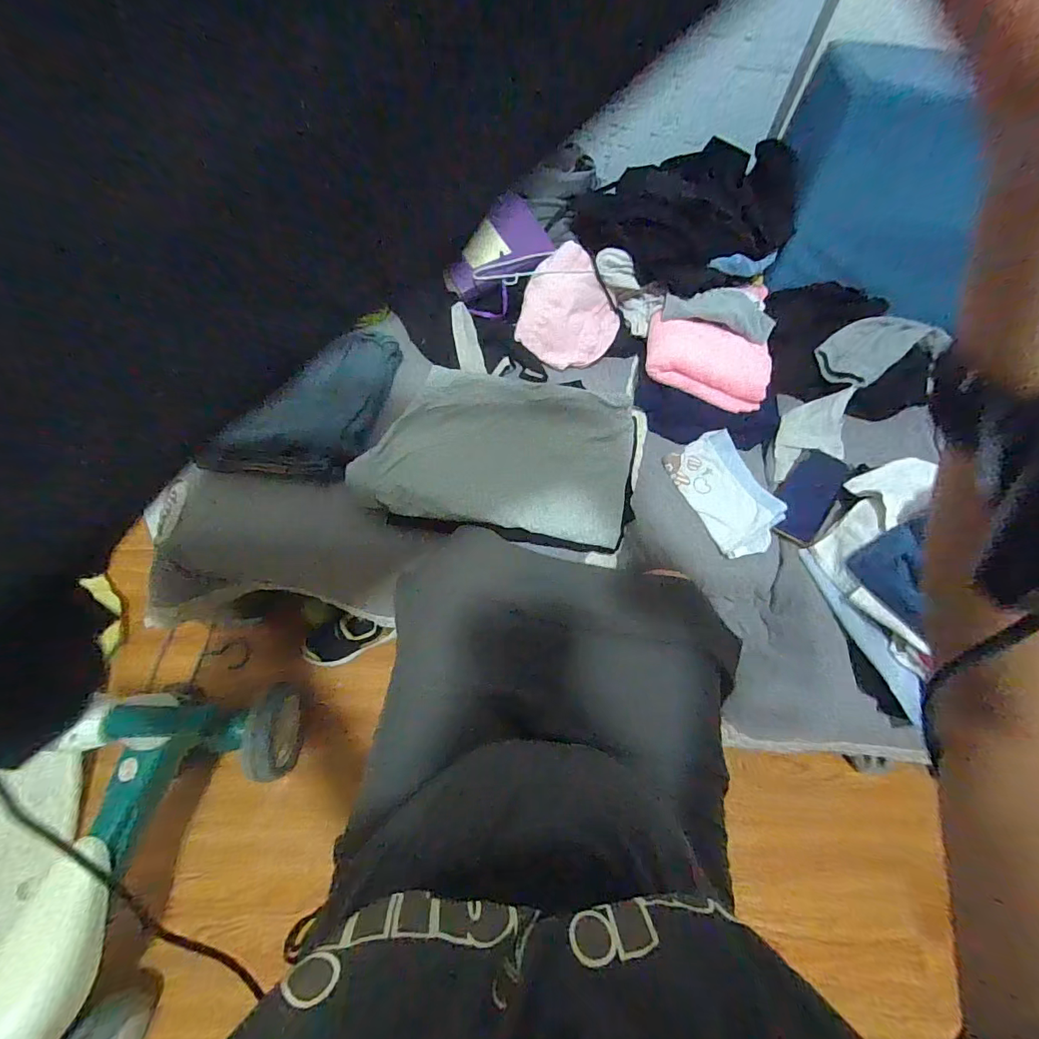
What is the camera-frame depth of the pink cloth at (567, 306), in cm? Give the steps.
Edges: (567, 241), (567, 369)
True span parallel to the image plane: about 20.5 cm
Apparent span = 369 - 241 = 128 px
Focal length: about 470 px
Distance = focal length * true span / apparent span = 470 * 20.5 / 128 = 75.3 cm
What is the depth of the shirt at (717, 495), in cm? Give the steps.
Edges: (692, 442), (766, 551)
True span parallel to the image plane: about 18.8 cm
Apparent span = sqrt((766 - 692)^2 + (551 - 442)^2) = 132 px
Distance = focal length * true span / apparent span = 470 * 18.8 / 132 = 66.9 cm
